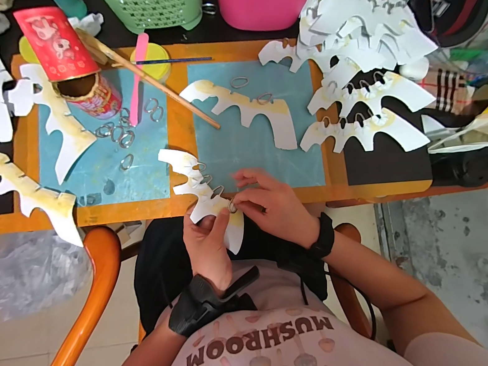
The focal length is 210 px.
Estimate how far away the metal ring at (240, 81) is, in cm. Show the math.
Edge pixels: (230, 85), (248, 79)
Physical size: about 3.6 cm
Apparent size = sqrt((248 - 230)^2 + (85 - 79)^2) = 19 px
Distance = focal length * physical size / apparent size = 210 * 3.6 / 19 = 39.8 cm
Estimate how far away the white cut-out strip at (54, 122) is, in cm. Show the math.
Edge pixels: (20, 66), (77, 158)
Physical size: about 19.2 cm
Apparent size = sqrt((77 - 20)^2 + (158 - 66)^2) = 108 px
Distance = focal length * physical size / apparent size = 210 * 19.2 / 108 = 37.3 cm
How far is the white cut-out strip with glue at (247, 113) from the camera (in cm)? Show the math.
Edge pixels: (184, 88), (297, 147)
Physical size: about 23.6 cm
Apparent size = sqrt((297 - 184)^2 + (147 - 88)^2) = 127 px
Distance = focal length * physical size / apparent size = 210 * 23.6 / 127 = 39.0 cm
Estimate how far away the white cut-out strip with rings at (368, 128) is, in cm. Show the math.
Edge pixels: (300, 142), (429, 141)
Physical size: about 24.5 cm
Apparent size = sqrt((429 - 300)^2 + (142 - 141)^2) = 129 px
Distance = focal length * physical size / apparent size = 210 * 24.5 / 129 = 39.9 cm
